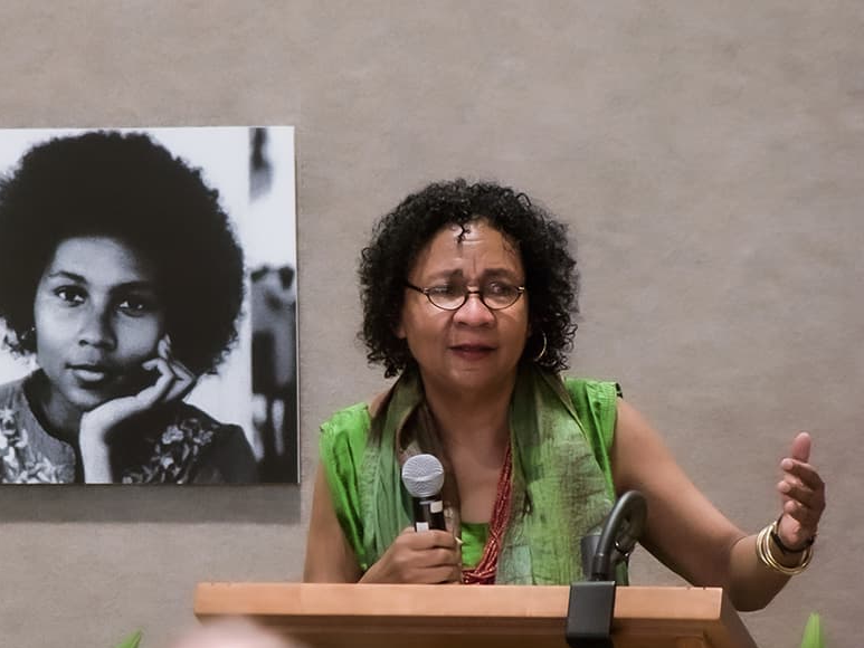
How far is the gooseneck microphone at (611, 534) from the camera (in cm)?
670.5
